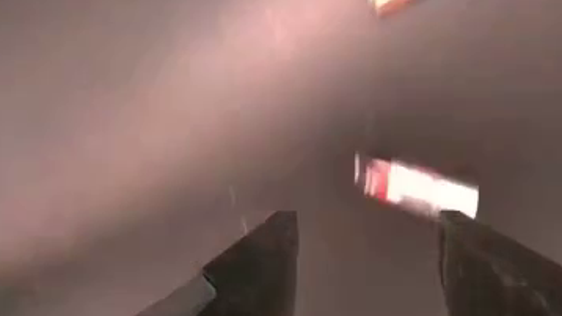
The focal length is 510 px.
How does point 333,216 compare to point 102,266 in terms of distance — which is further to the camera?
point 102,266

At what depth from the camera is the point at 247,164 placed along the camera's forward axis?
0.23 m

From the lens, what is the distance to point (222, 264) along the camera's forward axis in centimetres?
7.9

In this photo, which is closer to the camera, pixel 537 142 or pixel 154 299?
pixel 537 142

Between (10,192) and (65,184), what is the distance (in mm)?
30

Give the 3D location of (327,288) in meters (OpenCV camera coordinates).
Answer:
(0.021, 0.059, 0.231)

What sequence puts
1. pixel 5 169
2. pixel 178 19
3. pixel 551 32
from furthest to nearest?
1. pixel 5 169
2. pixel 178 19
3. pixel 551 32

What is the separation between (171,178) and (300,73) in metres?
0.08

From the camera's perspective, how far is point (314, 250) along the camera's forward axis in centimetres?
22.9

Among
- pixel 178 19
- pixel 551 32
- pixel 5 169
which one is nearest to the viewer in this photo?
pixel 551 32

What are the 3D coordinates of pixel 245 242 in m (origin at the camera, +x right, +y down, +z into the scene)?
(-0.006, 0.014, 0.086)

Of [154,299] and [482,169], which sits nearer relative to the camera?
[482,169]

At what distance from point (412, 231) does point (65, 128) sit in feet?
0.55

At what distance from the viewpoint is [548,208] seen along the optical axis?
206mm

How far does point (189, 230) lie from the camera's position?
0.24 m

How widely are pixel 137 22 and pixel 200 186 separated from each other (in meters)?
0.08

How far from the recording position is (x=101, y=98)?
0.785 feet

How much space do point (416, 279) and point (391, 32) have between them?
0.353 feet

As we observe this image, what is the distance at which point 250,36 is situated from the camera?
0.725ft

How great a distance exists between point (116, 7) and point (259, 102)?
0.08 metres

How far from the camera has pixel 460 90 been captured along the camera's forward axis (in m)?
0.21

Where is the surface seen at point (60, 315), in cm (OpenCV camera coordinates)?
(-10.8, 7.7, 26.0)

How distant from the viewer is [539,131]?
20.2 centimetres
